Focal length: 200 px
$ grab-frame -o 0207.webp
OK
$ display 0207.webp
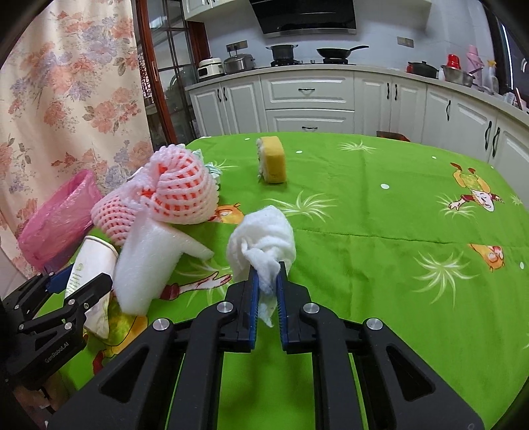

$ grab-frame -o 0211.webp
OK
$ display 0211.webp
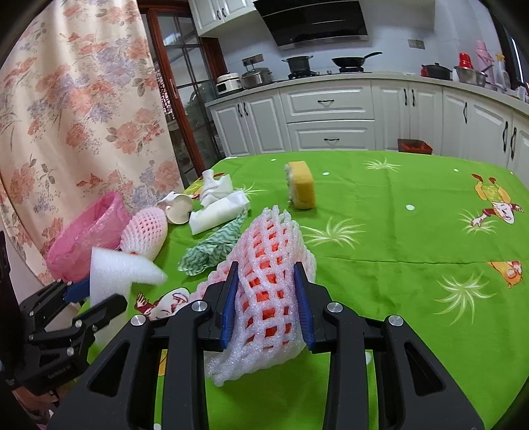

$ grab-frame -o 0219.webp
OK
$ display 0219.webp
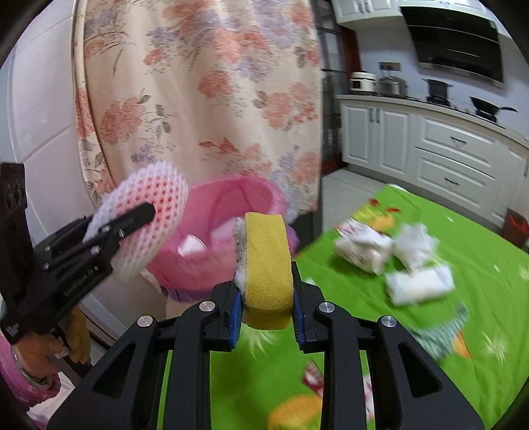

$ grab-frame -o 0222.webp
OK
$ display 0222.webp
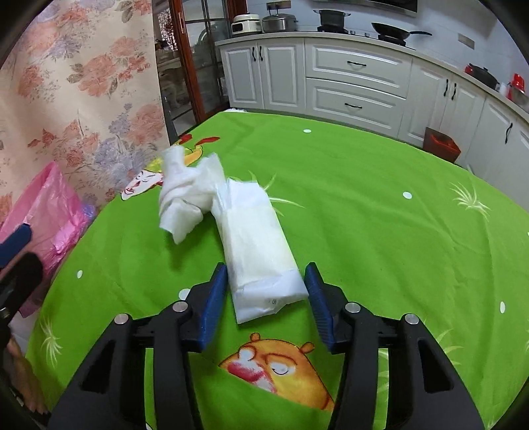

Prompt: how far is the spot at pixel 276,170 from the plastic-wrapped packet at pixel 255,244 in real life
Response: approx. 0.106 m

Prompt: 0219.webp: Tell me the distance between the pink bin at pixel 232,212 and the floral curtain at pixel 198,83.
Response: approx. 0.314 m

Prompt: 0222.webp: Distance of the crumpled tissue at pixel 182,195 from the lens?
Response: approx. 0.130 m

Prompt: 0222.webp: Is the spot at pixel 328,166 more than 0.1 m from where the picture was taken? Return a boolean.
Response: true

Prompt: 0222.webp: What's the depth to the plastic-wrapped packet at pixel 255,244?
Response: approx. 0.114 m

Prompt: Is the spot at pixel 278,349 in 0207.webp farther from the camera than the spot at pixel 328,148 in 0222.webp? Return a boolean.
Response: false

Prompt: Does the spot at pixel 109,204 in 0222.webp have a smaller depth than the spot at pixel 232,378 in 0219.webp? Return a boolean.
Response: false

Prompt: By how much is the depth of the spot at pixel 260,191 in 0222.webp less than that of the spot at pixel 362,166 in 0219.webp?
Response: 1.633 m

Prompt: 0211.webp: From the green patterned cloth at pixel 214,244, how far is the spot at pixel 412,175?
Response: approx. 0.322 m

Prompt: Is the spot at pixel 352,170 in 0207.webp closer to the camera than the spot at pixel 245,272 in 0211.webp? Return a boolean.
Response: false

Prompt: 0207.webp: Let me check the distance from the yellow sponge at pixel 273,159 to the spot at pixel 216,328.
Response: approx. 0.208 m

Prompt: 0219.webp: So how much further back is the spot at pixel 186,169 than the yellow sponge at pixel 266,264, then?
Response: approx. 0.361 m

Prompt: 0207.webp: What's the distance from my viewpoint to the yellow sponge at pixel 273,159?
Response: approx. 0.238 m

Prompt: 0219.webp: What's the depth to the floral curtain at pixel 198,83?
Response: approx. 0.375 m

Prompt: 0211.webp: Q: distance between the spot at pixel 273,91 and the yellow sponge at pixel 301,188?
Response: approx. 1.575 m

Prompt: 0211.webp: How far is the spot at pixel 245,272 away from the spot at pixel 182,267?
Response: approx. 0.148 m

